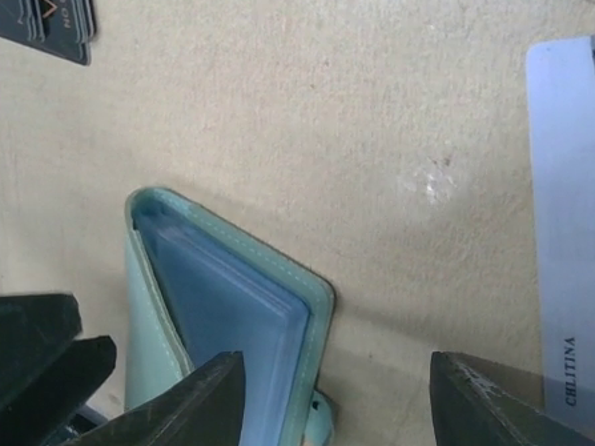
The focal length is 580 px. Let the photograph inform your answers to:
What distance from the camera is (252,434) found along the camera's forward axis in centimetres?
19.2

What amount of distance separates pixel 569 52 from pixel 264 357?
0.380ft

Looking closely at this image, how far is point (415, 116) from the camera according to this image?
0.130 m

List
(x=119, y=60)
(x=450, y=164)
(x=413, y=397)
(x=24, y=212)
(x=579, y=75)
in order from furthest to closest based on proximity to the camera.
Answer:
(x=24, y=212)
(x=119, y=60)
(x=413, y=397)
(x=450, y=164)
(x=579, y=75)

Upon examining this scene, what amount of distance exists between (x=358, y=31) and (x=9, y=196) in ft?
0.663

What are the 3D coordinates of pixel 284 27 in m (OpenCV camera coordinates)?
(-0.003, -0.047, 0.145)

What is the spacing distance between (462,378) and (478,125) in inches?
2.08

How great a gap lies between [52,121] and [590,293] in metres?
0.195

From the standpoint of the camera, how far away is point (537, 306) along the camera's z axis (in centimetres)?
12.5

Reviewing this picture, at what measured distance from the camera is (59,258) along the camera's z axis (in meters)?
0.262

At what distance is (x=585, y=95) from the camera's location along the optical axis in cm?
10.5

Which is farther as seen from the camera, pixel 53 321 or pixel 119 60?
pixel 119 60

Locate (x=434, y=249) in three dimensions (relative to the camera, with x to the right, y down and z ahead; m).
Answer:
(0.033, 0.006, 0.137)

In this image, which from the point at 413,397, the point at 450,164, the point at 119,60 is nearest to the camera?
the point at 450,164

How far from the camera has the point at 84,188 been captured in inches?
8.98

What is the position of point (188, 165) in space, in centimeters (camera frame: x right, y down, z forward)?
(-3.4, -1.7, 18.5)

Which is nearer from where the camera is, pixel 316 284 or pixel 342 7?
pixel 342 7

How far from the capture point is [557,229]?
0.381ft

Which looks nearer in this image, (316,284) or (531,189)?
(531,189)

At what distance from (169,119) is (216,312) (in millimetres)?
61

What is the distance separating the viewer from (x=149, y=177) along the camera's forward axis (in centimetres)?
19.9

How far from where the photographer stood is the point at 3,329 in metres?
0.155

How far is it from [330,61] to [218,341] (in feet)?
0.307
